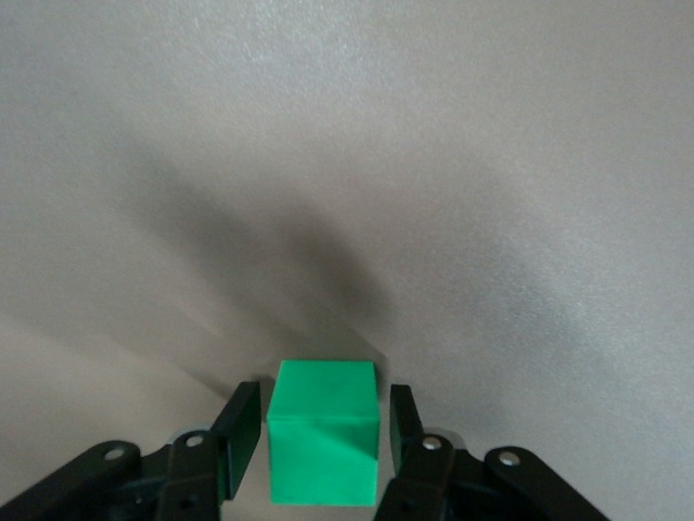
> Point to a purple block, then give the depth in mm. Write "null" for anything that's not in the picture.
null
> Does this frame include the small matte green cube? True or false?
True.
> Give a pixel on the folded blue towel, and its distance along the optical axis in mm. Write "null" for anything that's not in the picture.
null
